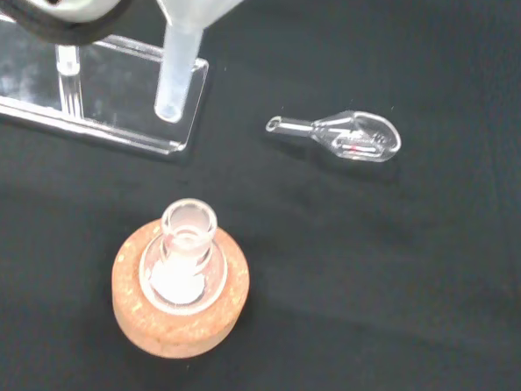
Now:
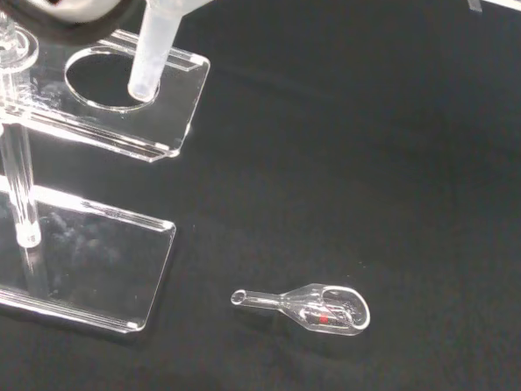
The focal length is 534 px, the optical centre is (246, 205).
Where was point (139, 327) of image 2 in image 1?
[181, 146]
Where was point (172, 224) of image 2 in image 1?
[204, 63]
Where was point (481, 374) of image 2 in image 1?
[507, 199]
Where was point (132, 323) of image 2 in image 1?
[173, 142]
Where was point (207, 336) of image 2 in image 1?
[244, 159]
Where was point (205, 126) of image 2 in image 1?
out of view
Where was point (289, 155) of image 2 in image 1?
[317, 5]
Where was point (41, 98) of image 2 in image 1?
out of view
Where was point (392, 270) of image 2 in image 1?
[420, 110]
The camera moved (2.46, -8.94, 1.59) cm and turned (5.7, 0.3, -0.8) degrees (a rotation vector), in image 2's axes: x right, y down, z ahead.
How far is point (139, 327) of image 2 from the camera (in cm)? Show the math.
In image 1: (181, 146)
Lens distortion: small
Without the rotation = (181, 146) rotated by (-5.7, -0.3, 0.8) degrees = (179, 198)
Parallax in y = 198 − 327 = -129 px
Pixels from centre = 198 − 205 = -7 px
Depth = (focal length × move down − pixels from centre × move ahead) / parallax = (534 × (-8.94) − (-7) × 1.59) / (-129) = (-4773.96 − (-11.13)) / (-129) = -4762.83 / (-129) = 36.9 cm
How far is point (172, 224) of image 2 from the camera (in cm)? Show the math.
In image 1: (204, 63)
Lens distortion: small
Without the rotation = (204, 63) rotated by (-5.7, -0.3, 0.8) degrees = (204, 118)
Parallax in y = 118 − 224 = -106 px
Pixels from centre = 118 − 205 = -87 px
Depth = (focal length × move down − pixels from centre × move ahead) / parallax = (534 × (-8.94) − (-87) × 1.59) / (-106) = (-4773.96 − (-138.33)) / (-106) = -4635.63 / (-106) = 43.7 cm
